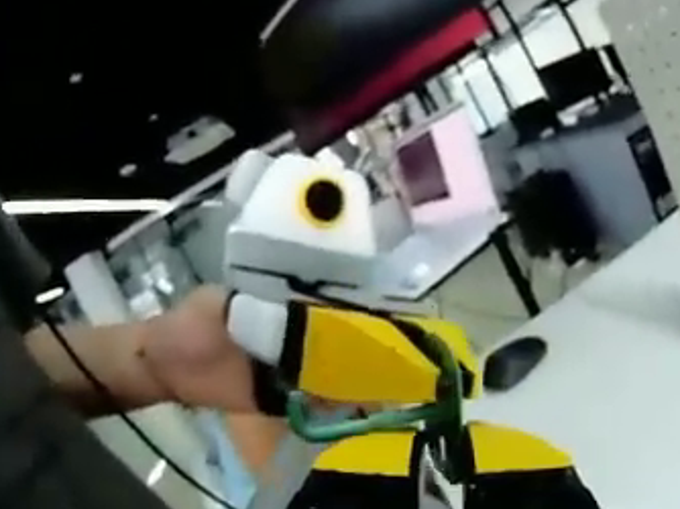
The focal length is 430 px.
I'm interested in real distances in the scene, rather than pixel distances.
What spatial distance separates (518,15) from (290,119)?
4.86m

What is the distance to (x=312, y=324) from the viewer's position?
0.13 m

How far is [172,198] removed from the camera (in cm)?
555.7

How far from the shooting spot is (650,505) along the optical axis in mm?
226

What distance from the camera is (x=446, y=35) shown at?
2.091 feet

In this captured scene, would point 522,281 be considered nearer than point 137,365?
No

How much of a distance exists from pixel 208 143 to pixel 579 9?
454.1 centimetres

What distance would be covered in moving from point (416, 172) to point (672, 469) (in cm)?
85.7

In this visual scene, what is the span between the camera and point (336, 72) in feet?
2.83

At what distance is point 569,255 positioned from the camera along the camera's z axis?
2.52 meters

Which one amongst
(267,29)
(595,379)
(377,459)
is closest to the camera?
(377,459)

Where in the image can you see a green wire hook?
[393, 422]

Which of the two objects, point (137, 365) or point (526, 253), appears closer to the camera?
point (137, 365)

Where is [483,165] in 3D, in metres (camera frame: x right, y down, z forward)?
(0.273, -0.171, 0.785)

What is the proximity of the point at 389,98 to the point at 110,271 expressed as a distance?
211.68 inches

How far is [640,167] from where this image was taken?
1.89m

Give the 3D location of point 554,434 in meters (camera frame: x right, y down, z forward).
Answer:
(0.207, 0.190, 0.373)

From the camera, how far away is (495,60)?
201.80 inches
